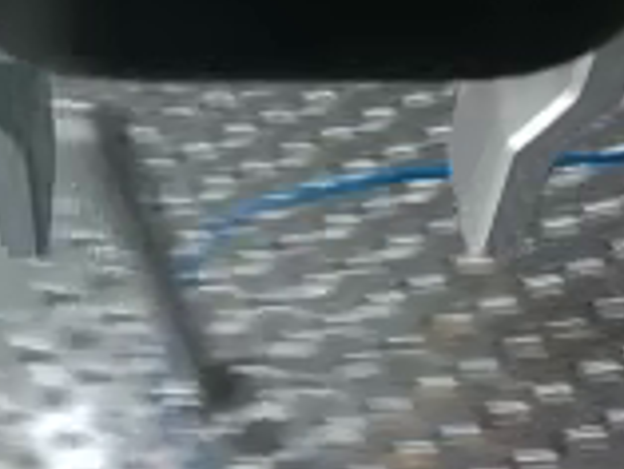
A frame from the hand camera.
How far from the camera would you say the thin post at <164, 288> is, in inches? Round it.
14 in.
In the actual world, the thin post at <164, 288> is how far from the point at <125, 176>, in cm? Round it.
4 cm.
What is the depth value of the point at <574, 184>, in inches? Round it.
15 in.
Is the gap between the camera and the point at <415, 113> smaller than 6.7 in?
No.
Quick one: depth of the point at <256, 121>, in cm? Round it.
38 cm.
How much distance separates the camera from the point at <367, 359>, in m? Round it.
0.35 m.
